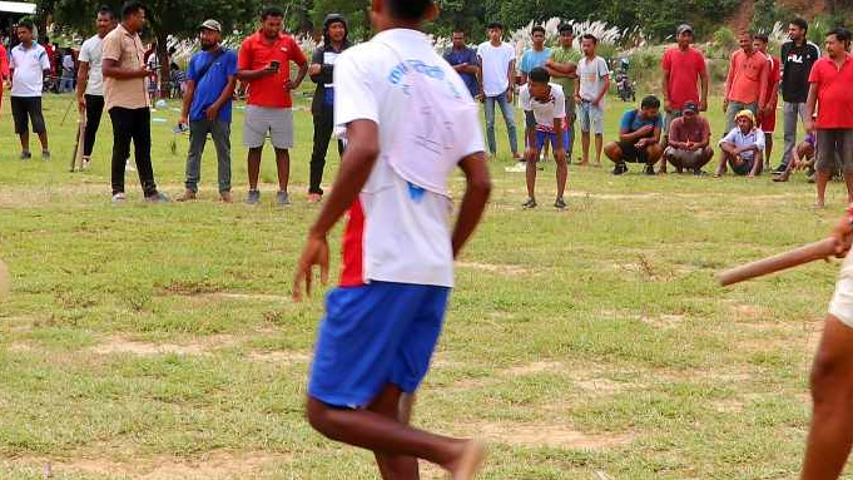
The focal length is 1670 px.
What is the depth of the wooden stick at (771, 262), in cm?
521.1
